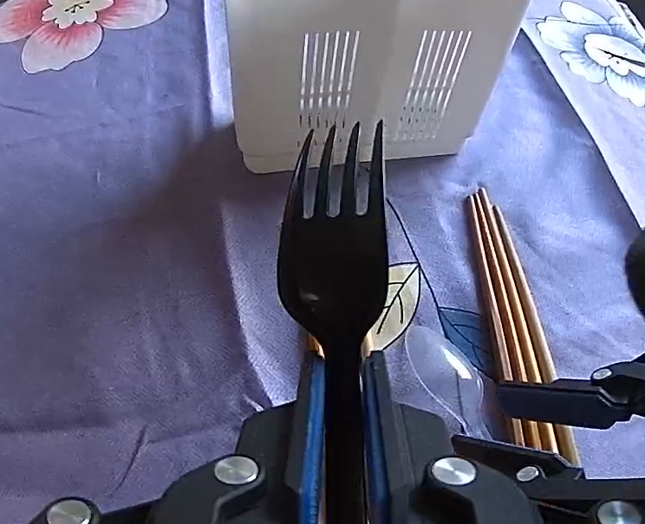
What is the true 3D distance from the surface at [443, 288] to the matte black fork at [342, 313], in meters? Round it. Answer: Estimated: 0.15 m.
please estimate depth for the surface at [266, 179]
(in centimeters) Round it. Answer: Around 29 cm.
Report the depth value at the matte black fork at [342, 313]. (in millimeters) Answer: Estimated at 122 mm.
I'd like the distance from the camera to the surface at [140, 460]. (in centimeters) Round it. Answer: Close to 21 cm.
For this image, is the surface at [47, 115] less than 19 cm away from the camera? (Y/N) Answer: N.
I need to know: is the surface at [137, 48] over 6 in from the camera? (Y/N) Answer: Y.
